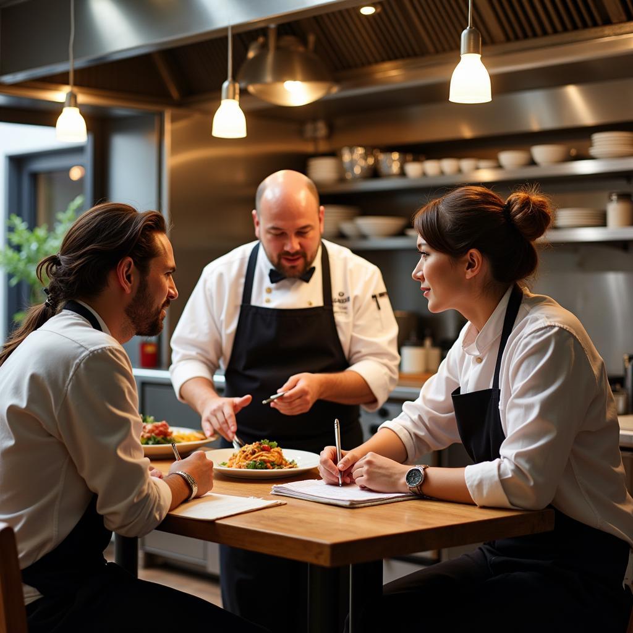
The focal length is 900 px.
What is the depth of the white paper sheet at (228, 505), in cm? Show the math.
Opposite edges: (181, 504), (284, 503)
Actual size: about 23.1 cm
Size in pixels = sqrt((284 - 181)^2 + (504 - 503)^2) = 103 px
Depth = focal length * actual size / size in pixels = 900 * 23.1 / 103 = 201.8 cm
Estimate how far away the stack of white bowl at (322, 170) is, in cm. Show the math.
Opposite edges: (306, 171), (342, 171)
Actual size: about 20.1 cm
Size in pixels = 342 - 306 = 36 px
Depth = focal length * actual size / size in pixels = 900 * 20.1 / 36 = 502.5 cm
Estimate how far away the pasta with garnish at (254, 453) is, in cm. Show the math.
Opposite edges: (221, 463), (296, 463)
Actual size: about 20.2 cm
Size in pixels = 296 - 221 = 75 px
Depth = focal length * actual size / size in pixels = 900 * 20.2 / 75 = 242.4 cm
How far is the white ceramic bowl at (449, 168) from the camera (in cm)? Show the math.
Opposite edges: (440, 166), (459, 166)
Actual size: about 9.6 cm
Size in pixels = 459 - 440 = 19 px
Depth = focal length * actual size / size in pixels = 900 * 9.6 / 19 = 454.7 cm
